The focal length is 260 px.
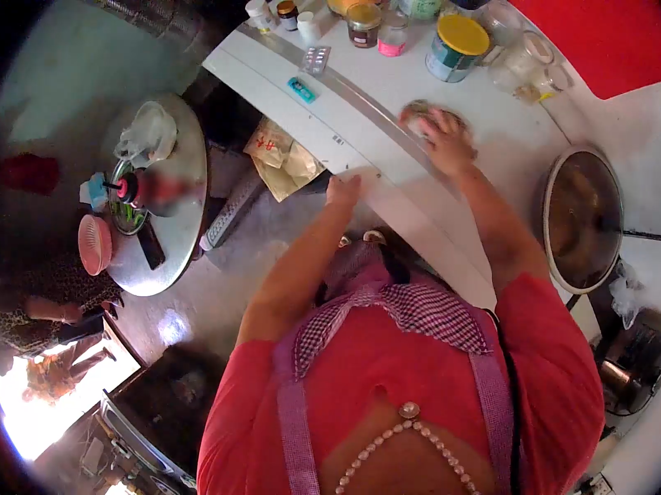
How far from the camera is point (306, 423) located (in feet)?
0.544

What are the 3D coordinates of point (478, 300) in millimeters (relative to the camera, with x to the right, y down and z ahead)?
(315, 117, 469)

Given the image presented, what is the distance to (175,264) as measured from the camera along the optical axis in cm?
71.1

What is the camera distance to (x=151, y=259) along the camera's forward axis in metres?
0.699

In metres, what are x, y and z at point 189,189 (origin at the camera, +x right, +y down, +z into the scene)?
(-0.422, -0.167, 0.659)

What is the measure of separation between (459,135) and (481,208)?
6.41 inches

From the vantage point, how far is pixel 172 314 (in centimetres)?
135.4

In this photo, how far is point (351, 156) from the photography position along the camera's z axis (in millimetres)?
498

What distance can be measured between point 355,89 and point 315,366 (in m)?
0.521

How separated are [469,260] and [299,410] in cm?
44.7

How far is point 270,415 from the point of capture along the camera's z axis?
6.97 inches

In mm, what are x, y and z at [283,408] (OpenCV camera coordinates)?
(-42, 135, 180)

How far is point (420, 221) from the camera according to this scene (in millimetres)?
493

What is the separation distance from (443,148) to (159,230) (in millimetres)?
819

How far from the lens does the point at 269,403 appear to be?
0.615 ft

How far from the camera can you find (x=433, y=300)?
0.760 feet
